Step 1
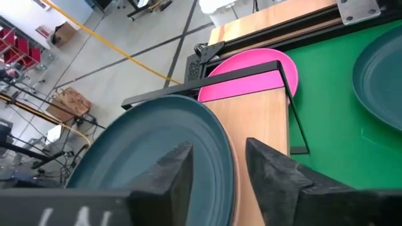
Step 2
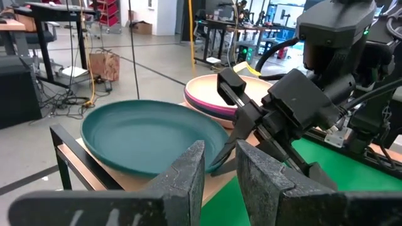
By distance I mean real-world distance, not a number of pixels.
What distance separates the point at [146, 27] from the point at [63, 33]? roughly 2.42 metres
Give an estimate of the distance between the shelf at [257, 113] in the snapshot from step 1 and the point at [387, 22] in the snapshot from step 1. roughly 0.30 metres
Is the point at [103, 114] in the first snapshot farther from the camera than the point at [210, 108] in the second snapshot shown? yep
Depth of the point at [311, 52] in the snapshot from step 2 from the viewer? roughly 0.21 metres
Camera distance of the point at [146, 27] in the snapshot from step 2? roughly 6.04 metres
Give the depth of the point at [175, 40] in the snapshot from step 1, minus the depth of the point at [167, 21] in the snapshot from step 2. -3.63 metres
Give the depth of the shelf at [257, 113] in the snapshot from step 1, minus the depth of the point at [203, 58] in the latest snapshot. -4.49 metres
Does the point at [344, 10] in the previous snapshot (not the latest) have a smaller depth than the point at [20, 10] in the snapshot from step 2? yep
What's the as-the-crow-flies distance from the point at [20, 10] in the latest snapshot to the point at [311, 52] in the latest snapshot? roughly 3.03 metres
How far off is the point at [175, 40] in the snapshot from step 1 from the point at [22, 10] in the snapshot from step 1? roughly 4.74 metres
